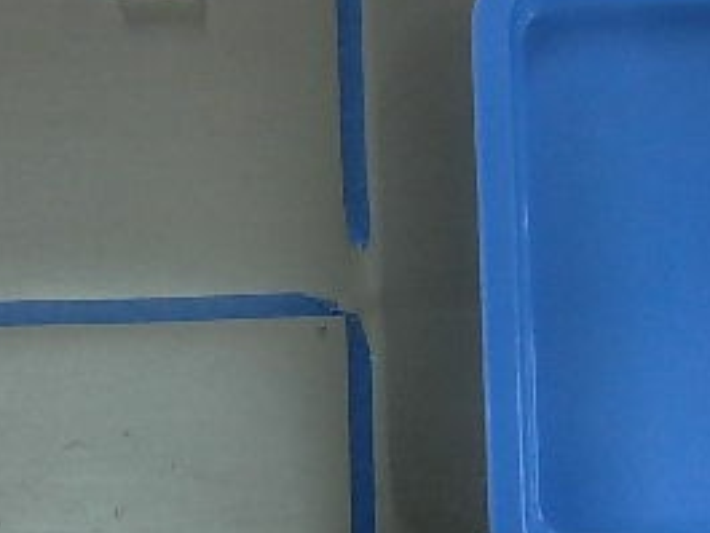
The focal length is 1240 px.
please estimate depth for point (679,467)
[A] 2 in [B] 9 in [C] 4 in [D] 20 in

D

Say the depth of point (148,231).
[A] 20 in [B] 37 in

A

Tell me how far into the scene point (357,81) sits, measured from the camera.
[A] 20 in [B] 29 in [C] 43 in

A

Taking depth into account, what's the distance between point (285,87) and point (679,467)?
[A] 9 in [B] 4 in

A

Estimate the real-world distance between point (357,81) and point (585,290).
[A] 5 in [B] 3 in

A

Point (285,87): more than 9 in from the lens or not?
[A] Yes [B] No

A

